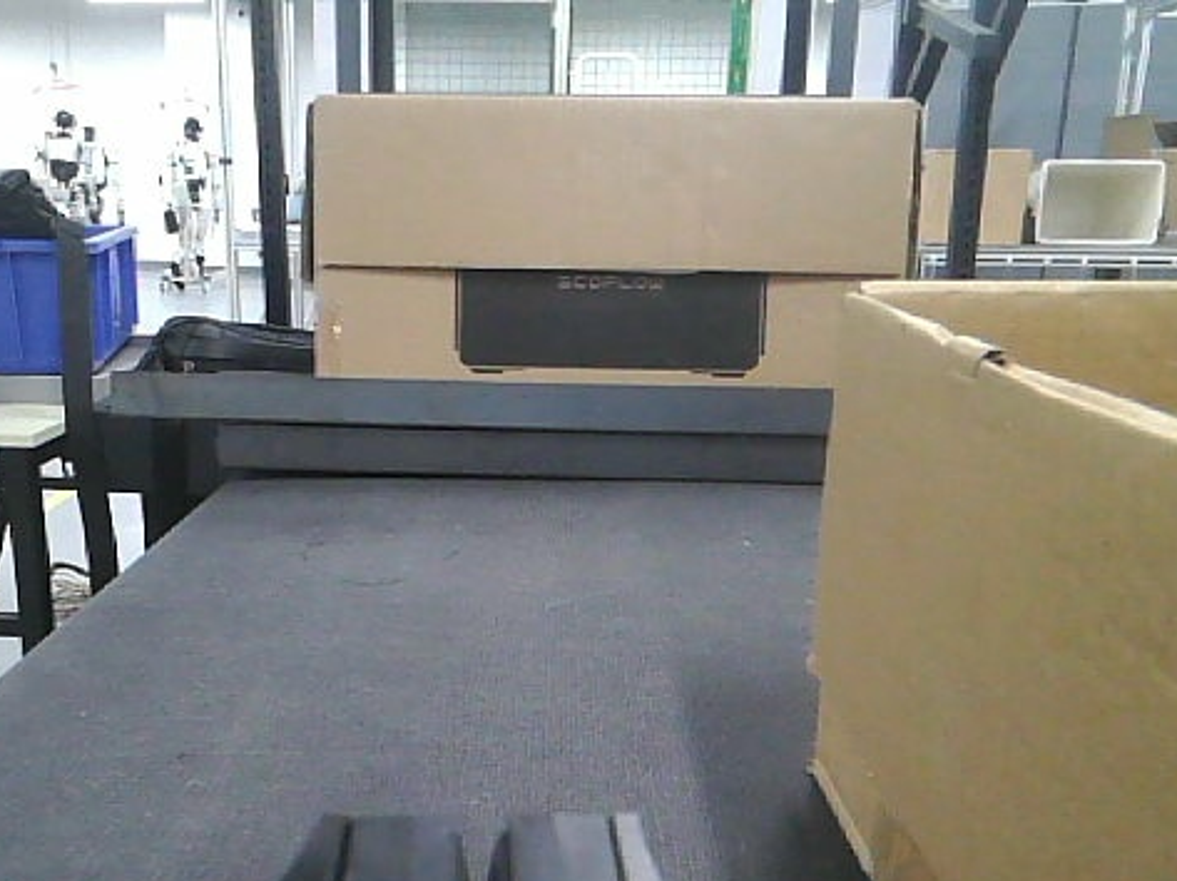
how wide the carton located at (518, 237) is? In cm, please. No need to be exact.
22 cm

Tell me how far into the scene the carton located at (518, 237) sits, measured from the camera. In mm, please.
988 mm

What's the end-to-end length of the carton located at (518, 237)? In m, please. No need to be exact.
0.48 m

